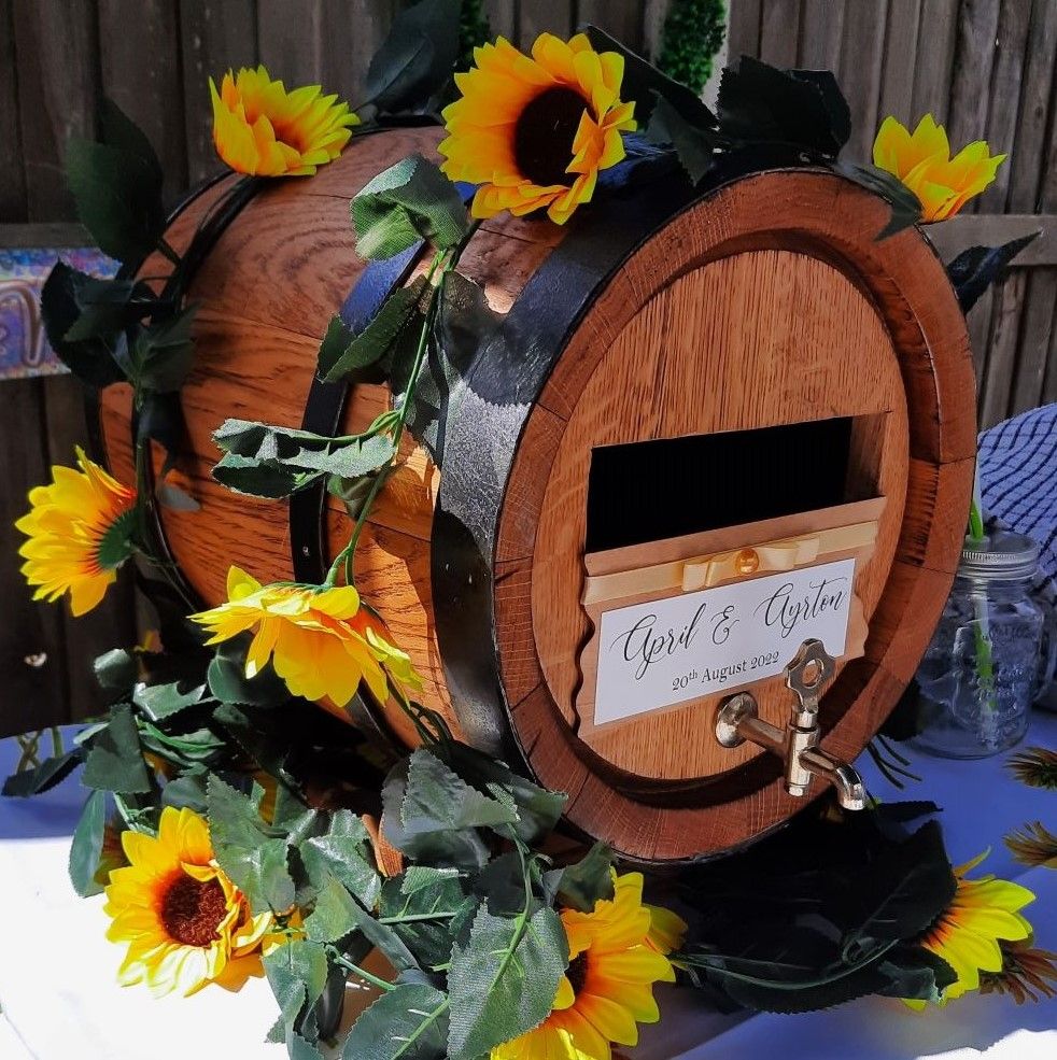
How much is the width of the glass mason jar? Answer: 66 mm
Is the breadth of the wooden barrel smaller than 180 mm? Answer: no
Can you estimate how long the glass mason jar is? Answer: 140 mm
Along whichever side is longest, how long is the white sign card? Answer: 127 mm
